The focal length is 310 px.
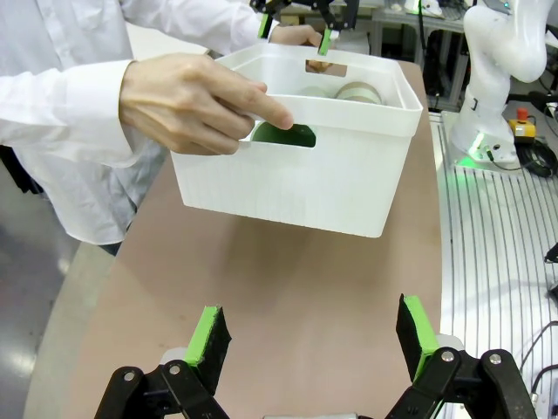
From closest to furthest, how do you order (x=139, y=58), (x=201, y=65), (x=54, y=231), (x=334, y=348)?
1. (x=201, y=65)
2. (x=334, y=348)
3. (x=139, y=58)
4. (x=54, y=231)

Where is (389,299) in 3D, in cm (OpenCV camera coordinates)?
(16.6, 11.8, 47.6)

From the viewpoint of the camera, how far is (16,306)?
148.5cm

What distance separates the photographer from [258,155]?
1.003ft

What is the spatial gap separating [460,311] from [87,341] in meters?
0.740

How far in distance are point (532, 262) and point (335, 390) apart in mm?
589

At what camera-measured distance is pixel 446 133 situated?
33.26 inches

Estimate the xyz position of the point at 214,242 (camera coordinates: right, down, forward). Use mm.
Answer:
(-130, 30, 567)

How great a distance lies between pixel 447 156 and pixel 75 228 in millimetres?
982

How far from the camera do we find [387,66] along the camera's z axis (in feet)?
1.395

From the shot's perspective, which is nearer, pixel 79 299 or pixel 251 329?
pixel 251 329

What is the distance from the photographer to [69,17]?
36.0 centimetres

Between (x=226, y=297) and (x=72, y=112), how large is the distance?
1.202 feet

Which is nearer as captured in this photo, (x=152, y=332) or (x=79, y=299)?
(x=152, y=332)

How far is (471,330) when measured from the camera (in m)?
0.551

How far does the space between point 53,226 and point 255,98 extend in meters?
2.273

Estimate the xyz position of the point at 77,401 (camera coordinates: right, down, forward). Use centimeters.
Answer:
(-37.1, 31.2, 41.4)

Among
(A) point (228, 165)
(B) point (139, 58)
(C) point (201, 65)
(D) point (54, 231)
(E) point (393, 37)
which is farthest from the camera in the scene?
(E) point (393, 37)

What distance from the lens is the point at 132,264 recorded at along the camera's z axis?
0.557 metres

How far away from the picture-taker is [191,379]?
0.086 meters

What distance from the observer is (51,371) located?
4.152 ft

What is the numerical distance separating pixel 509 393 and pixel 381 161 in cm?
24.6

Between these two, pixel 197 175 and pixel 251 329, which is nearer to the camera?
pixel 197 175
